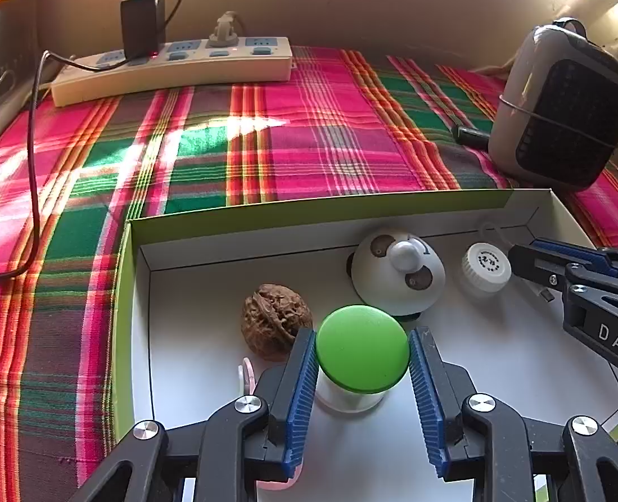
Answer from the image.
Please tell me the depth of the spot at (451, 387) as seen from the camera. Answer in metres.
0.082

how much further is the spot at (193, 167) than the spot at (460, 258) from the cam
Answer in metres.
0.031

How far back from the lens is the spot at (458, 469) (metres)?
0.062

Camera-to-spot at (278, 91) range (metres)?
0.289

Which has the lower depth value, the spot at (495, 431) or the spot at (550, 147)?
spot at (495, 431)

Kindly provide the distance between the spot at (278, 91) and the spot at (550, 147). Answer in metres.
0.234

